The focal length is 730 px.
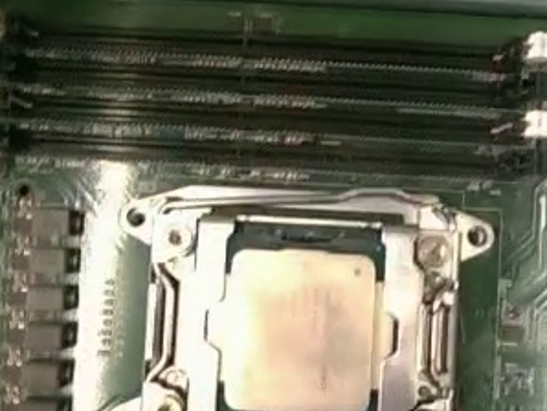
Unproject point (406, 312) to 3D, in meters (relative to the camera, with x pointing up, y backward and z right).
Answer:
(-0.028, -0.191, 0.035)

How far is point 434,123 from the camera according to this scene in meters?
0.199

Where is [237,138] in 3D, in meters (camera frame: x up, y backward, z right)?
(0.018, -0.202, -0.010)

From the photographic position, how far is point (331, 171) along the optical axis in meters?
0.200

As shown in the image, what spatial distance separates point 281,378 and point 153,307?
0.039 metres

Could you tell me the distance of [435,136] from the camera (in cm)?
19.9

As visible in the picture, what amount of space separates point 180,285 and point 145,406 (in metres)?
0.034

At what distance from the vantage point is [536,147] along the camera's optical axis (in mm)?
185

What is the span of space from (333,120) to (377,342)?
61mm

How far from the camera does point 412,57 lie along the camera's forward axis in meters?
0.201

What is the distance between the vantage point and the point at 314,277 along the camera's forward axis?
7.55 inches

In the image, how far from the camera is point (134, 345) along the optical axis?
0.656ft

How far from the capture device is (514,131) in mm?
189

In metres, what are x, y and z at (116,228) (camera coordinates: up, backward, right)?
(-0.006, -0.202, -0.043)

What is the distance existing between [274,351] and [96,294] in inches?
2.02

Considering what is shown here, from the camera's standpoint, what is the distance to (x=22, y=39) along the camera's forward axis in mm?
201

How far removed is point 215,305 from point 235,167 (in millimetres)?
38

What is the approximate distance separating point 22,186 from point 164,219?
0.041 metres
